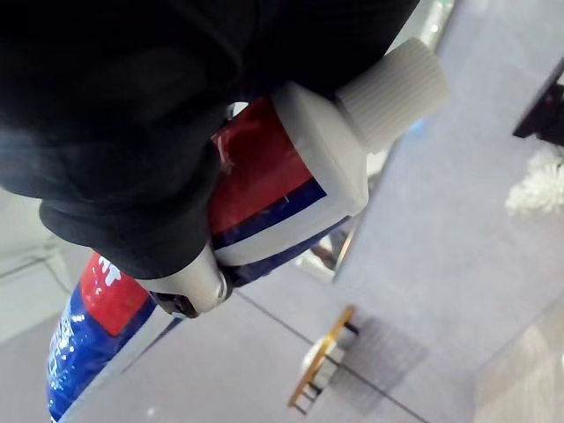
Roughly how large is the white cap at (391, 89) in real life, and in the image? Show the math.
Actual span ≈ 1.9 cm
Opposite edges: (374, 66), (415, 122)
Span in the image = √((415 - 374)² + (122 - 66)²) = 69 px
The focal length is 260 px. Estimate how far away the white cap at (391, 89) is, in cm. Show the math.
Distance = focal length × actual span / span in the image = 260 × 1.9 / 69 = 7.2 cm
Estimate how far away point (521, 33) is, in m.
0.303
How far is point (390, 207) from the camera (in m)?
0.482
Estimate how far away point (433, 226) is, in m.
0.450
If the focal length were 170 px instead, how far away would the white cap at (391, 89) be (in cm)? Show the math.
Distance = focal length × actual span / span in the image = 170 × 1.9 / 69 = 4.7 cm
